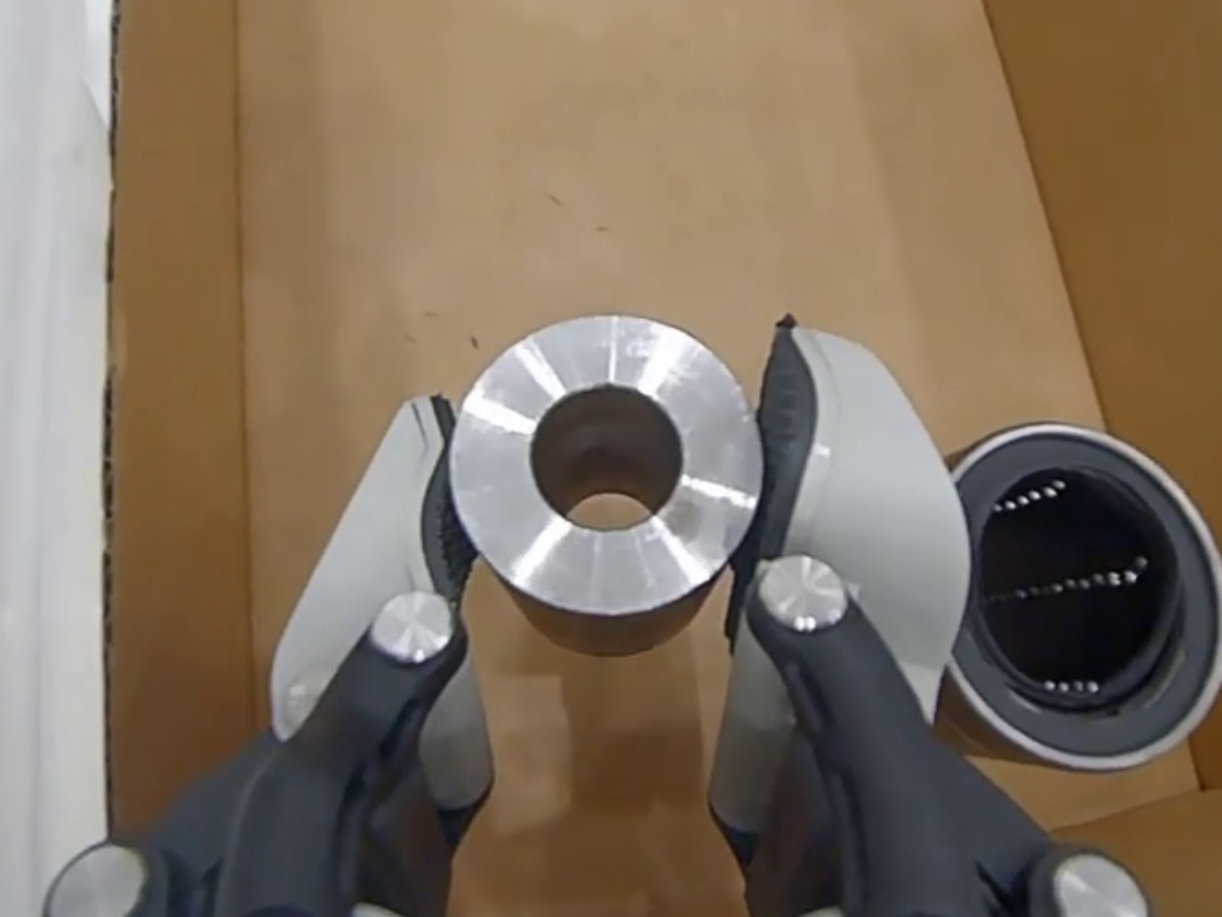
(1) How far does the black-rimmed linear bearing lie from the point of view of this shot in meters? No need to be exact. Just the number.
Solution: 0.14
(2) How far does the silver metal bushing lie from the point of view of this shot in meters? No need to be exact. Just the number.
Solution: 0.11
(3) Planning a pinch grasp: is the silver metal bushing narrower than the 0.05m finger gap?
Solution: yes
